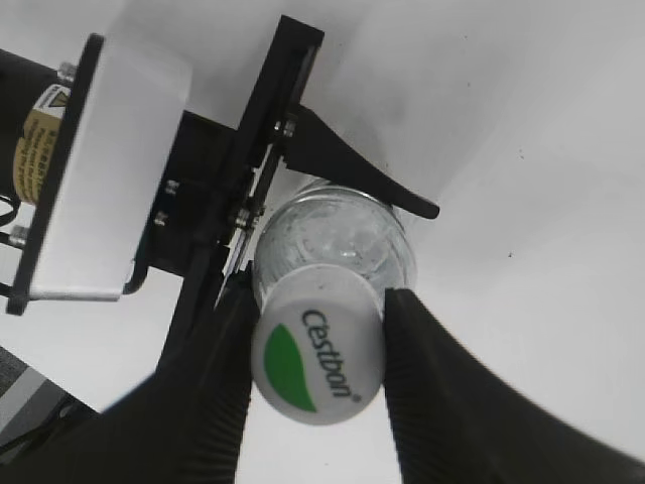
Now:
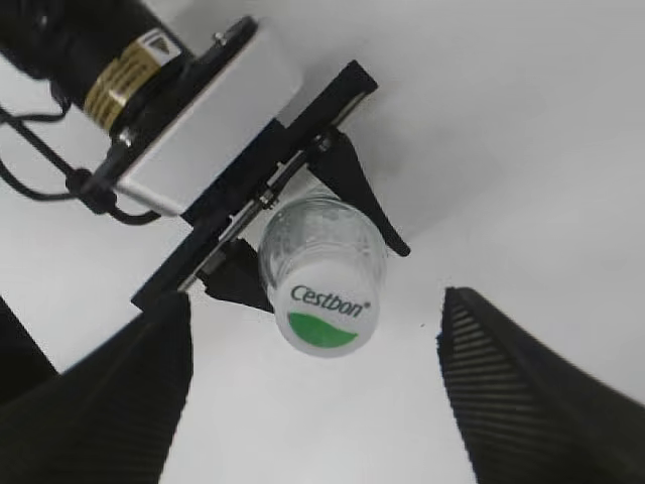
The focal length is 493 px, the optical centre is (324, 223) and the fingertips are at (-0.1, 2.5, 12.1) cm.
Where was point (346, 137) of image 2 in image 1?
[308, 110]
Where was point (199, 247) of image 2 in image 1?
[197, 294]
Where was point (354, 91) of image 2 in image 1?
[301, 50]
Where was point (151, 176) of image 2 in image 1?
[60, 271]
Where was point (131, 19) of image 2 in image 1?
[25, 86]
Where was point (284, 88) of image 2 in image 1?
[169, 99]
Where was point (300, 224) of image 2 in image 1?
[282, 241]
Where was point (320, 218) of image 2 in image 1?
[305, 222]
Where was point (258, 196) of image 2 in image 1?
[235, 218]
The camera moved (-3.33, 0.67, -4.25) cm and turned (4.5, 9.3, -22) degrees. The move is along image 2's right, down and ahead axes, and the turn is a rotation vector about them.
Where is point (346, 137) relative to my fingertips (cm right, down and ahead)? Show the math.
Match in image 1: (308, 110)
Lens distortion: small
With the camera's turn undone = (308, 110) rotated by (-4.5, -9.3, 22) degrees = (266, 135)
Disparity in x = 266 - 346 = -80 px
Pixels from centre = 266 - 324 = -58 px
Depth = (focal length · move right - pixels from centre · move ahead) / disparity = (493 · (-3.33) - (-58) · (-4.25)) / (-80) = (-1641.69 - 246.5) / (-80) = -1888.19 / (-80) = 23.6 cm
Right of the camera = (x - centre x) · depth / focal length = (346 - 324) · 23.6 / 493 = 1.1 cm
Down from the camera = (y - centre y) · depth / focal length = (137 - 223) · 23.6 / 493 = -4.1 cm
From the fingertips = (right, down, depth) - fingertips = (1.1, -4.1, 23.6) - (-0.1, 2.5, 12.1) = (1.2, -6.6, 11.5) cm
Would closing now pinch that exact spot? no
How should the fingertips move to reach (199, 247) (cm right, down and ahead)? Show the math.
Match in image 1: (197, 294)
Lens distortion: small
With the camera's turn undone = (197, 294) rotated by (-4.5, -9.3, 22) degrees = (80, 266)
Disparity in x = 80 - 199 = -119 px
Pixels from centre = 80 - 324 = -244 px
Depth = (focal length · move right - pixels from centre · move ahead) / disparity = (493 · (-3.33) - (-244) · (-4.25)) / (-119) = (-1641.69 - 1037) / (-119) = -2678.69 / (-119) = 22.5 cm
Right of the camera = (x - centre x) · depth / focal length = (199 - 324) · 22.5 / 493 = -5.7 cm
Down from the camera = (y - centre y) · depth / focal length = (247 - 223) · 22.5 / 493 = 1.1 cm
From the fingertips = (right, down, depth) - fingertips = (-5.7, 1.1, 22.5) - (-0.1, 2.5, 12.1) = (-5.6, -1.4, 10.4) cm
Would closing now pinch that exact spot? no
